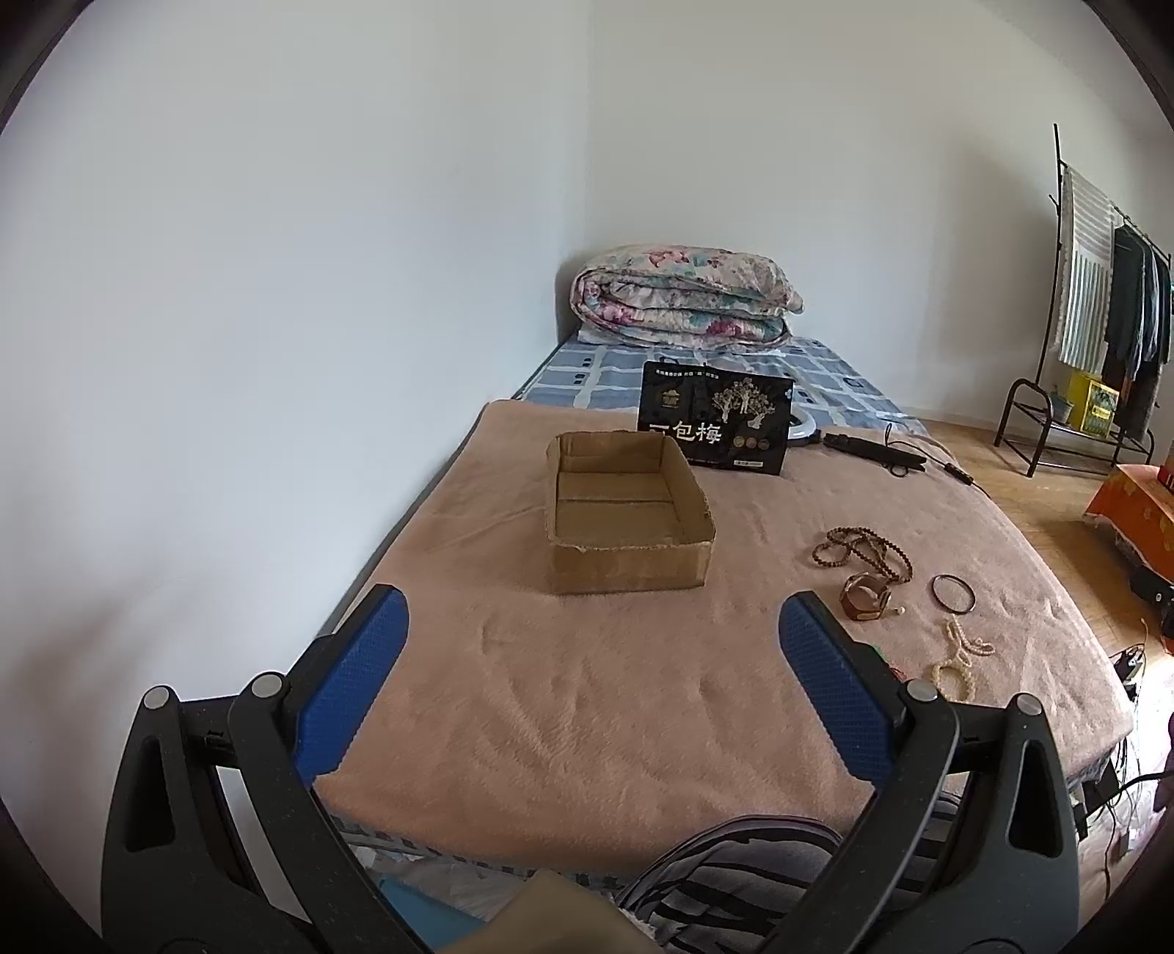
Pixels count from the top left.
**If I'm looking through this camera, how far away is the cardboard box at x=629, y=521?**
555 mm.

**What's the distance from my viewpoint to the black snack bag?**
668 mm.

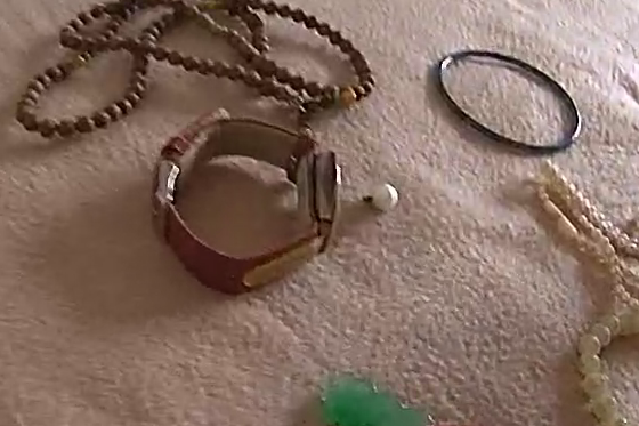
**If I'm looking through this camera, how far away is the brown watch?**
228 mm.

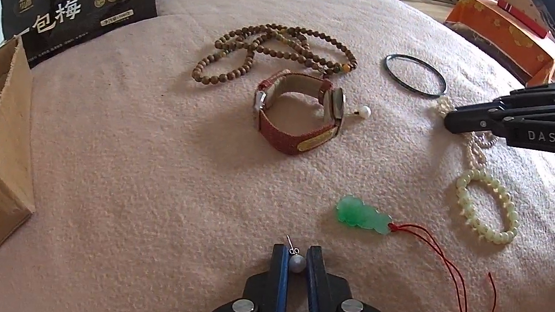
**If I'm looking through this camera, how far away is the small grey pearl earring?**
121 mm.

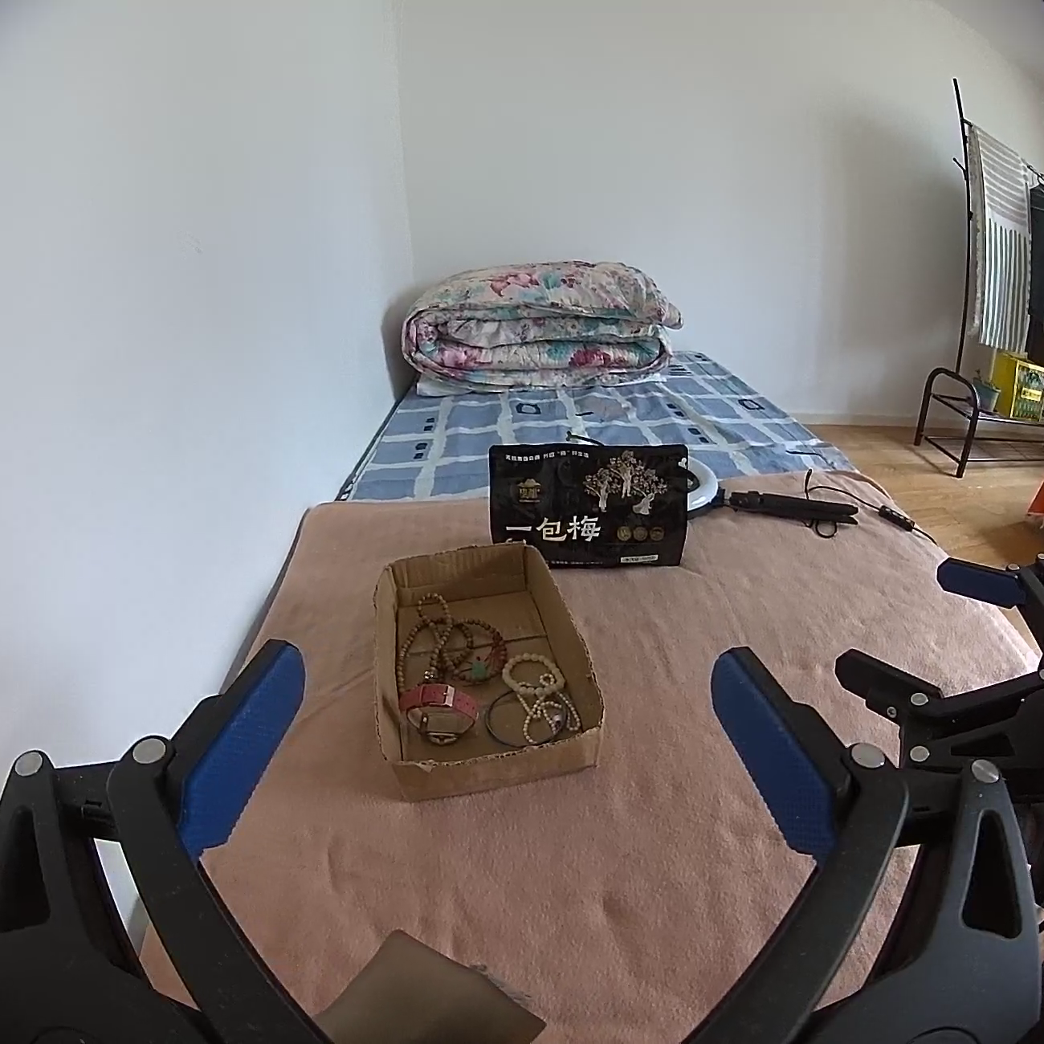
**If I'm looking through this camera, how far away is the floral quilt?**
1223 mm.

